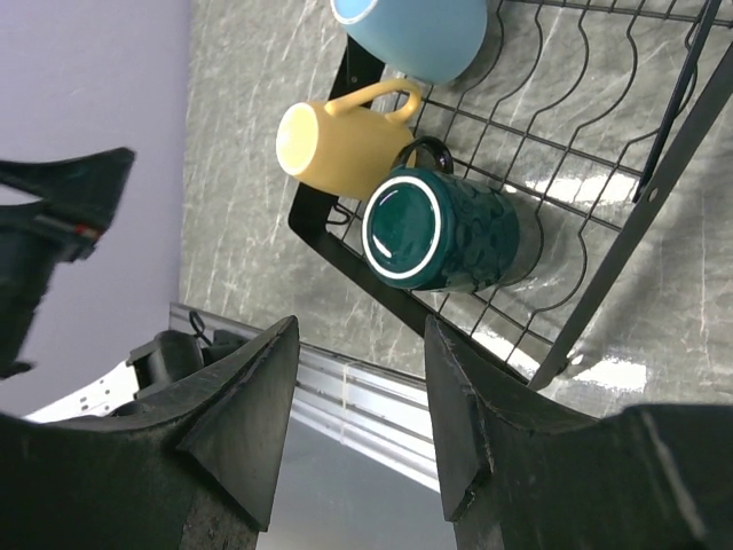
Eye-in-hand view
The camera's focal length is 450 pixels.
Would you say the beige mug at (339, 146) is left or right of the gripper?
[a] right
[b] left
b
What's the spacing between the jaw tips and the teal-green mug at (439, 232)?
[a] 35 centimeters
[b] 14 centimeters
[c] 22 centimeters
[d] 9 centimeters
b
How far into the scene is the beige mug at (339, 146), counting from the camera?
[a] 64 centimeters
[b] 35 centimeters
b
